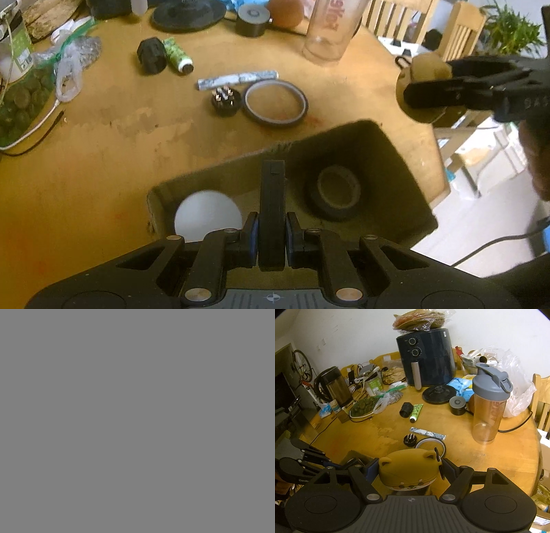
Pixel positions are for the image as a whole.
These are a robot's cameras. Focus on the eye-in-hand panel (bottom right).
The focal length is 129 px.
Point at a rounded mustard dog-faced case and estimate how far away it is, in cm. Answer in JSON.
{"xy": [409, 471], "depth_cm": 10.5}
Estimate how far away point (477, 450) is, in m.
0.278
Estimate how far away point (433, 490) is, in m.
0.241
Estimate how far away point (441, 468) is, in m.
0.115
